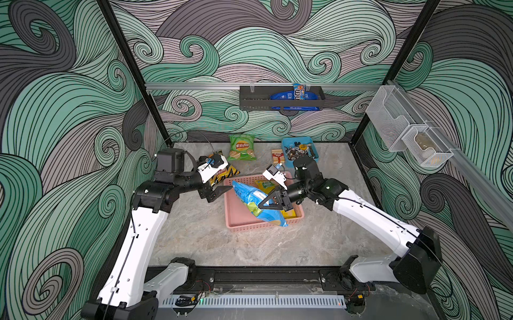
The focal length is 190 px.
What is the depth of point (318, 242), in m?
0.847
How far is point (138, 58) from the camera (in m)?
0.885
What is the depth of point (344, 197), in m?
0.522
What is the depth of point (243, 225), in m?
0.817
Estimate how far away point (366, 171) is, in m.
1.143
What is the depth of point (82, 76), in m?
0.643
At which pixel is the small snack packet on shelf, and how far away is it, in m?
(299, 88), 0.925 m
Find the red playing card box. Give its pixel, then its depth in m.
(278, 157), 1.135 m
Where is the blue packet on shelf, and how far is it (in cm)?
(284, 95), 94.7 cm
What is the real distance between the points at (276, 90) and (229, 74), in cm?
24.4
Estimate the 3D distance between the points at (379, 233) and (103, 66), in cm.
104.8
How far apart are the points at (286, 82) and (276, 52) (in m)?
0.155
